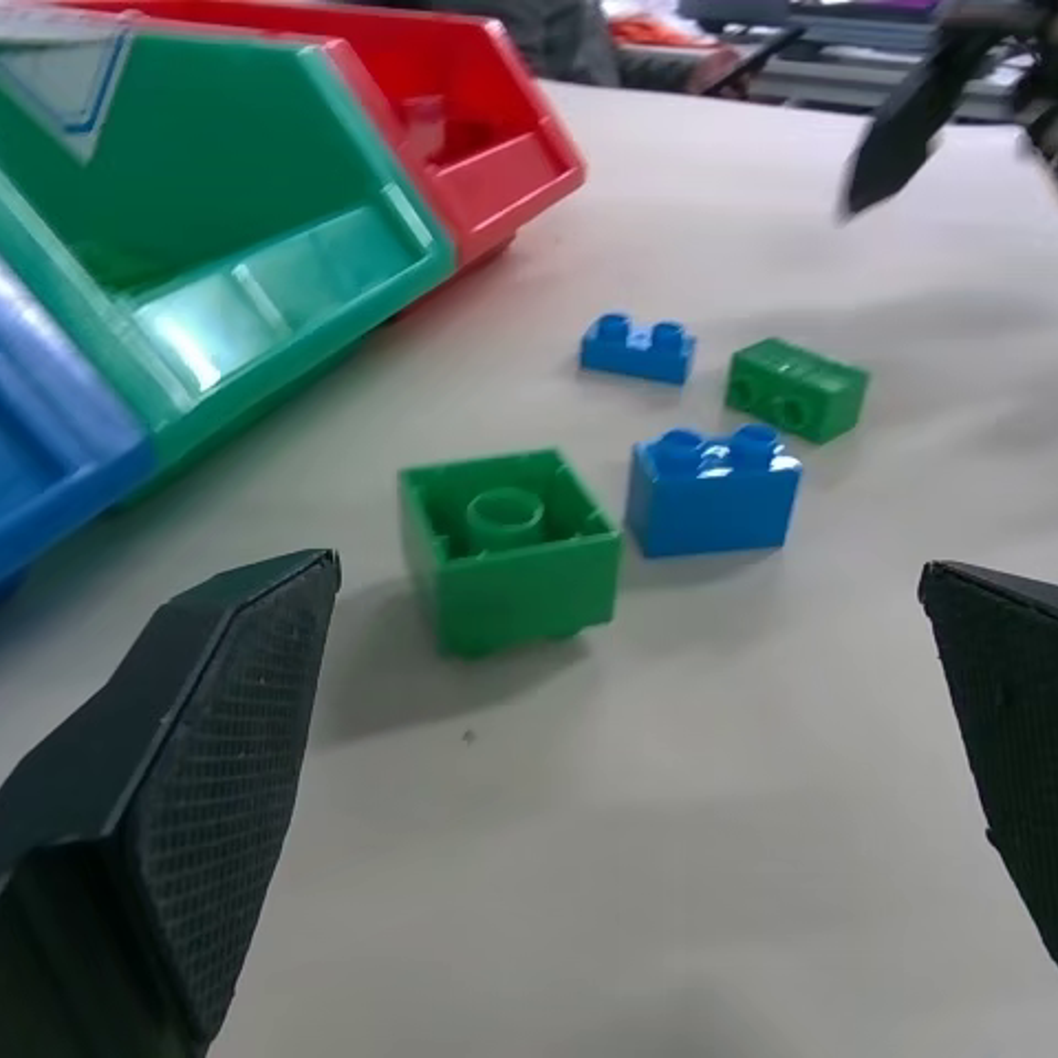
The blue block seen at (717, 494) is roughly 2.3 centimetres across.
The real-world length of the blue block seen at (717, 494) comes to approximately 3.4 centimetres.
In terms of distance to the camera, between the green block seen at (512, 549) and the blue block seen at (717, 494) the larger belongs to the blue block.
Looking through the camera, the small blue brick seen at (657, 351) is about 24.9 centimetres away.
